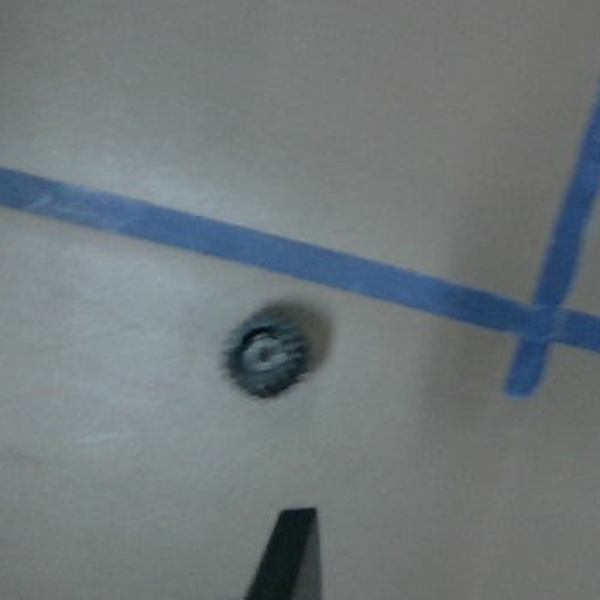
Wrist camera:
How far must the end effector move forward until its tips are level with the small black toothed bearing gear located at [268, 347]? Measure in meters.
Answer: Around 0.064 m to go.
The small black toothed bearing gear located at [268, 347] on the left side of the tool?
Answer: Yes.
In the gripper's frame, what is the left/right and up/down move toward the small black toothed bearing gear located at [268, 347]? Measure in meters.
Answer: It's 0.055 m to the left and 0.026 m up.
